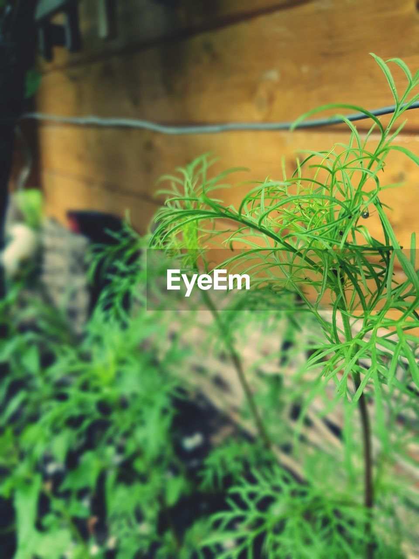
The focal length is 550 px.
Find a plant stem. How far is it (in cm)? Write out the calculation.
Pixel: (239, 371)
Edge pixels: (205, 291), (270, 447)
Size in the image = sqrt((270 - 205)**2 + (447 - 291)**2) = 169 px
Real size ~ 20.0 cm
Distance from the camera = focal length * real size / size in the image = 550 * 20.0 / 169 = 65.1 cm
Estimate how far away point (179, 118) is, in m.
0.77
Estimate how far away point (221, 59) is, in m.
0.69
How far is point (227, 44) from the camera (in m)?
0.68
